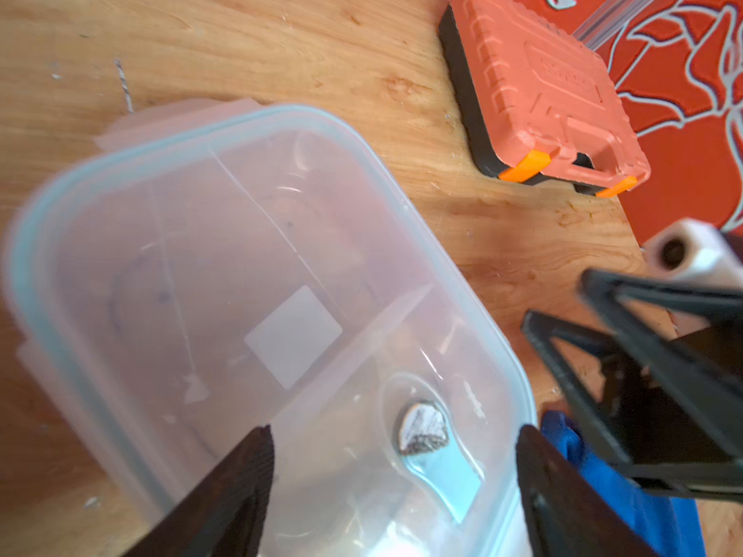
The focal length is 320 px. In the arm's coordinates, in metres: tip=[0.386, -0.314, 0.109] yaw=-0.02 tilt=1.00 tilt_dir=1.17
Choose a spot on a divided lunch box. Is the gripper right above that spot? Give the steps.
Divided lunch box: at (201, 240)
Spot straight below the gripper: (298, 432)
Gap right in the picture ≈ -0.064 m
Gap up in the picture ≈ 0.087 m
Picture right, in the arm's axes = (cos(yaw), sin(yaw)) = (cos(-0.02), sin(-0.02)) = (1.000, -0.020)
Picture up, in the arm's axes = (-sin(yaw), cos(yaw)) = (0.020, 1.000)
Move = gap right * picture right + gap up * picture up = -0.064 * (1.000, -0.020) + 0.087 * (0.020, 1.000) = (-0.062, 0.088) m
Target = tip + move = (0.386, -0.314) + (-0.062, 0.088) = (0.324, -0.226) m
Length of the move = sqrt((-0.062)^2 + 0.088^2) = 0.108 m
Lined up (within 0.02 m)? 0.108 >= 0.02, so no
